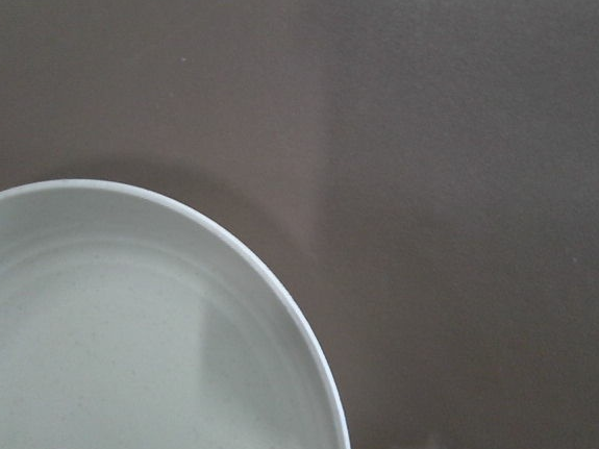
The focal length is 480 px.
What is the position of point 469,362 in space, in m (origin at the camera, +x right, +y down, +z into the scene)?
(0.056, 0.045, 0.158)

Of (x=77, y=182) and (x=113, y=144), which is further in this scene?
(x=113, y=144)

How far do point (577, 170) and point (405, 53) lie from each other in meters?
0.068

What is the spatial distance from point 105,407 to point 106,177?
85 millimetres

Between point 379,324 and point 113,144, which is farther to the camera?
point 113,144

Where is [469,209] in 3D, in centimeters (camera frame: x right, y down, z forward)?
(5.6, -0.5, 15.9)

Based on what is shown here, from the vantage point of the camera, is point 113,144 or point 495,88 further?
point 113,144

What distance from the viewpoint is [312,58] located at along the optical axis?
17.1 cm

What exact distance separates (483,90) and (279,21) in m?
0.075

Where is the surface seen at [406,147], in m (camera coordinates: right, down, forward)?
(0.036, -0.026, 0.164)

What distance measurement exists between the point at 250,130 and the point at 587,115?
11.2 centimetres

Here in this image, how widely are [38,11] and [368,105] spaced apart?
138 mm

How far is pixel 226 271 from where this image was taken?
16.5 centimetres

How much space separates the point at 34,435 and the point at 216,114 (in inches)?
5.36

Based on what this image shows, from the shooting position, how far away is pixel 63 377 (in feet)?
0.579

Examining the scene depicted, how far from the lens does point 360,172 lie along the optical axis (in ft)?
0.546

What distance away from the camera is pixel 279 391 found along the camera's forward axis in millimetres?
161

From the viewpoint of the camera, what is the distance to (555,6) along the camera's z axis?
0.156m

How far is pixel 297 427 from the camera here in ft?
0.517

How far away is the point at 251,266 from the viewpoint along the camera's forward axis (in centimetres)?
16.2

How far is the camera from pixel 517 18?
0.520 ft
